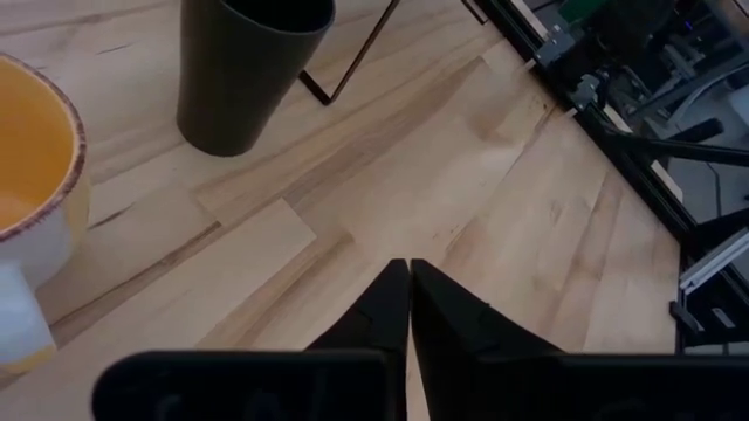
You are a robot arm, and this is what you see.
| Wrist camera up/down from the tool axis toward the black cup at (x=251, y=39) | up |
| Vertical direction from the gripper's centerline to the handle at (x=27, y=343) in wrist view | down |
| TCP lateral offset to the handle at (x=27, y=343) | left by 131 millimeters |
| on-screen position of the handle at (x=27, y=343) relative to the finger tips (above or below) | below |
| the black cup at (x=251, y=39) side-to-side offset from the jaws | left by 73 millimeters |
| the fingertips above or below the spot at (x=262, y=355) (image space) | above |
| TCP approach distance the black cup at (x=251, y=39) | 107 millimeters |
